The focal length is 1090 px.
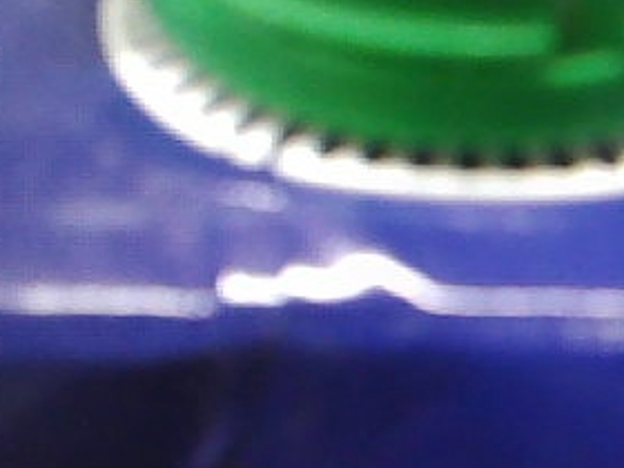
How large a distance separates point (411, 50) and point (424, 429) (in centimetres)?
2.7

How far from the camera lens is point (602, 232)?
0.072 metres

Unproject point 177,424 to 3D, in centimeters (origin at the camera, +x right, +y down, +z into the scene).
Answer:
(-0.9, 1.3, 7.4)

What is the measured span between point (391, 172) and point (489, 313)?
1.4cm

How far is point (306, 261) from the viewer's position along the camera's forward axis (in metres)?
0.073

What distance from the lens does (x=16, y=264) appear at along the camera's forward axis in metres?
0.076

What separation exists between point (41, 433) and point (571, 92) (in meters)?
0.043

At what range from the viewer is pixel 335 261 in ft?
0.239

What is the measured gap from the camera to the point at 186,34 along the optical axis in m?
0.087

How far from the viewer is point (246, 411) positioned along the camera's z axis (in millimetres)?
73

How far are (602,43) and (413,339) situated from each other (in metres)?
0.025

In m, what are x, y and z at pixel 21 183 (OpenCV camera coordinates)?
(-0.020, -0.003, 0.081)

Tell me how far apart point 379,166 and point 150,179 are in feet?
0.053

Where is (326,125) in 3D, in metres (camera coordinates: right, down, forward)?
(0.001, -0.008, 0.082)

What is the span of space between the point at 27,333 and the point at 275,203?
0.018m

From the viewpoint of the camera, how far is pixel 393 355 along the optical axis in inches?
2.74

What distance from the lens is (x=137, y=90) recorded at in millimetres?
87

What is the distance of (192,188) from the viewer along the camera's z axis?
0.258ft
